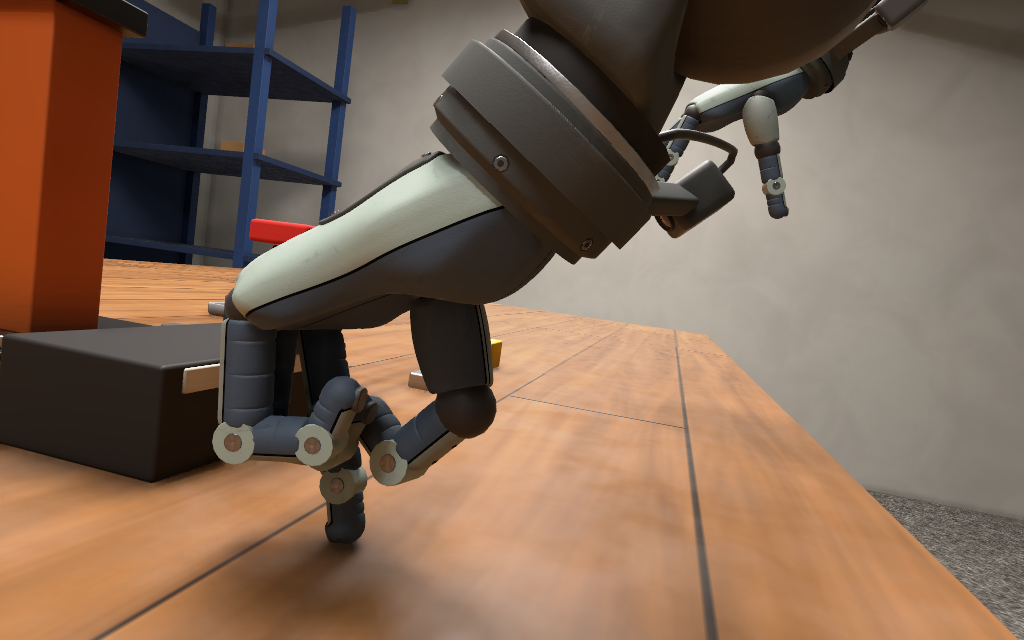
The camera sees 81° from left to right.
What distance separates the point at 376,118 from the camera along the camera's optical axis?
4.200 meters

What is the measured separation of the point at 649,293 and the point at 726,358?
271.1 cm

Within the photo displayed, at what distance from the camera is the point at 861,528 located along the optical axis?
0.281 m

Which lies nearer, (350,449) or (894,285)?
(350,449)

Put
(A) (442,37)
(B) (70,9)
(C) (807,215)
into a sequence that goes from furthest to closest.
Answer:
(A) (442,37) → (C) (807,215) → (B) (70,9)

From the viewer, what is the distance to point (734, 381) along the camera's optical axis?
777 mm

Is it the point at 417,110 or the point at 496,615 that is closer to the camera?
the point at 496,615

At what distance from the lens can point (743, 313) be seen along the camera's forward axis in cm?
362.9

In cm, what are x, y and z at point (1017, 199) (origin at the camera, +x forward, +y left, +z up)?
(325.5, -273.7, 65.2)

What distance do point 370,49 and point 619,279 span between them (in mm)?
2364

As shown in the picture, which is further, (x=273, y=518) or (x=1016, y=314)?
(x=1016, y=314)

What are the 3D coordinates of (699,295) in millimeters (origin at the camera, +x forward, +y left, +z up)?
(3690, -1151, 150)

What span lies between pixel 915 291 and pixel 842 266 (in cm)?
40.2

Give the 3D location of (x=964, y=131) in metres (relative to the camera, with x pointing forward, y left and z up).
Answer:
(3.307, -2.489, 1.037)

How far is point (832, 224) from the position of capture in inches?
137.39

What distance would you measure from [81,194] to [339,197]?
4067 millimetres

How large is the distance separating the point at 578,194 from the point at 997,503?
14.074 ft

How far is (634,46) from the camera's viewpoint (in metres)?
0.127

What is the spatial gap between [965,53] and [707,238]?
1.654m

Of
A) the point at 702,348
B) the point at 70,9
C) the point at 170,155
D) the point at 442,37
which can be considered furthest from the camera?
the point at 442,37

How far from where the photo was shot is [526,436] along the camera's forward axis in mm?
365

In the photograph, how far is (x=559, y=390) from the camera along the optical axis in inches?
21.21

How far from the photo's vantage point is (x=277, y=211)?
4.426 metres
